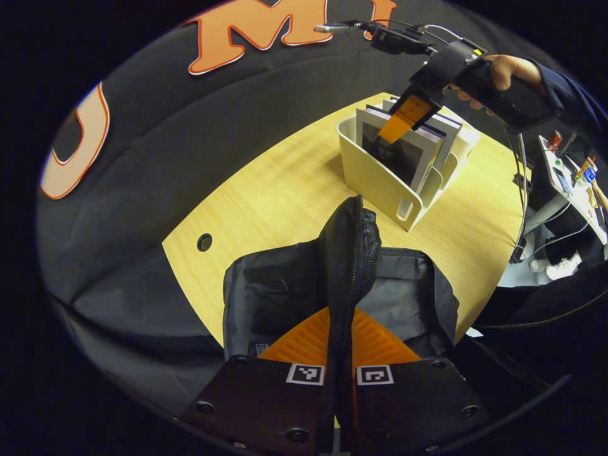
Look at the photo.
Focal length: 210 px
Q: How far into the scene is the spot at pixel (x=255, y=314), counting from the camera?
A: ~341 mm
Q: Any idea how far the spot at pixel (x=255, y=314) is from the spot at pixel (x=380, y=113)?
A: ~462 mm
Q: Is the spot at pixel (x=477, y=216) out past 210 mm from the camera?
A: Yes
Q: Any idea how far the spot at pixel (x=508, y=222) is from the spot at pixel (x=250, y=109)?
A: ~782 mm
Q: what is distance of the spot at pixel (x=380, y=113) to the camera
A: ~274 mm
Q: is the spot at pixel (x=508, y=222) further away than 700 mm from cam
A: No
Q: Can you tell me which is farther away, the spot at pixel (x=462, y=252) or the spot at pixel (x=250, y=109)?
A: The spot at pixel (x=250, y=109)
Q: How far back from the lens is the spot at pixel (x=278, y=173)?
A: ~569 mm
